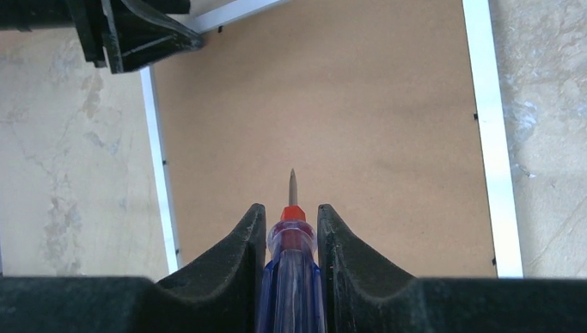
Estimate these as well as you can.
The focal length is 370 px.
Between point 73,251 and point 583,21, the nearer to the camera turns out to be point 583,21.
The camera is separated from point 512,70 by 249 millimeters.
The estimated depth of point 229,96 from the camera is 360 millimeters.
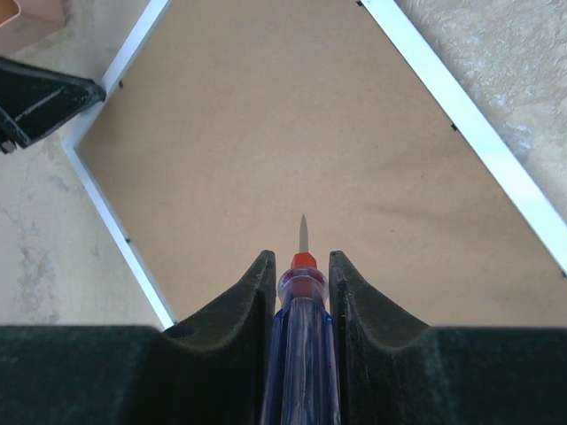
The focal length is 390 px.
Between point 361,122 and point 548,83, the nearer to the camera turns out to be point 548,83.
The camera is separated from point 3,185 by 534 millimeters.
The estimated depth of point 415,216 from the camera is 251 millimeters.
